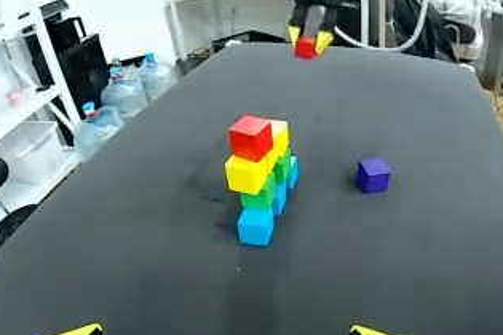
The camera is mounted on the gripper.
Is the gripper opening of 80 mm too narrow to fit around the red cube located at (249, 133)? Return a boolean. Answer: false
How far should the yellow cube located at (246, 176) move left/right, up/down and forward/back, in the camera's frame, to reach where the purple cube located at (374, 169) is? (Unit: mm) Answer: 158 mm right, 16 mm up and 57 mm forward
Quick one: in the image, is the purple cube located at (374, 169) right of the red cube located at (249, 133) or left of it? Answer: right
